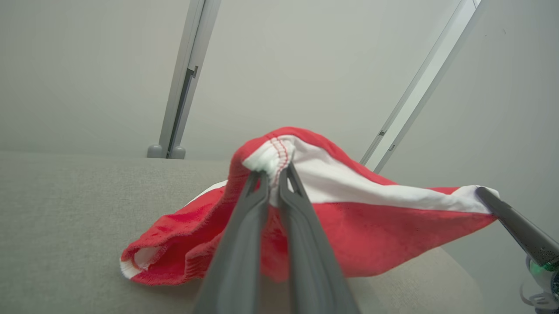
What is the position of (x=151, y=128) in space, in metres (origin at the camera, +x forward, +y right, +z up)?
(0.614, -0.372, 0.064)

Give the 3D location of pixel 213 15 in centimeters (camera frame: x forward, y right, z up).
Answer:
(54.7, -17.1, 35.3)

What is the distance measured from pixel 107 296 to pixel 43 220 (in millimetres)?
116

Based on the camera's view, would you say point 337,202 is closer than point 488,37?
Yes

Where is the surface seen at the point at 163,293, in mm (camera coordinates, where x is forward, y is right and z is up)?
(197, -110, -137)

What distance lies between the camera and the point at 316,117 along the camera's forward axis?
2.981 ft

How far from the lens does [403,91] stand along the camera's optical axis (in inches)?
43.74

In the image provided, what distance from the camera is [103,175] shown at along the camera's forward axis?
0.987ft

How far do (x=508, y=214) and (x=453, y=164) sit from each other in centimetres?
89.1

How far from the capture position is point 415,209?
163 millimetres

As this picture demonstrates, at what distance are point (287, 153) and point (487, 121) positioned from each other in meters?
1.133

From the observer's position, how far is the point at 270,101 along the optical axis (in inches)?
30.02

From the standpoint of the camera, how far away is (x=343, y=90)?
2.969 feet

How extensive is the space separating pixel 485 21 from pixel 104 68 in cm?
141.1

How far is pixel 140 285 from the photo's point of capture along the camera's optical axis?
19.5 cm

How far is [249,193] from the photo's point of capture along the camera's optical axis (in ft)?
0.271

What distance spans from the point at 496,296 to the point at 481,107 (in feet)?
2.397

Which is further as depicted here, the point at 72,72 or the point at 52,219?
the point at 72,72

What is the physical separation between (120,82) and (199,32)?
0.774ft

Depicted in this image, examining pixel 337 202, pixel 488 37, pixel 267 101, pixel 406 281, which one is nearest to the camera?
pixel 337 202

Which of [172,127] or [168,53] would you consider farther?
[172,127]

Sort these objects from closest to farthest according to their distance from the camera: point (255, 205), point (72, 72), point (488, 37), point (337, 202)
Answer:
point (255, 205)
point (337, 202)
point (72, 72)
point (488, 37)

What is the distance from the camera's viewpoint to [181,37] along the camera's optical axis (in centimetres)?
53.6
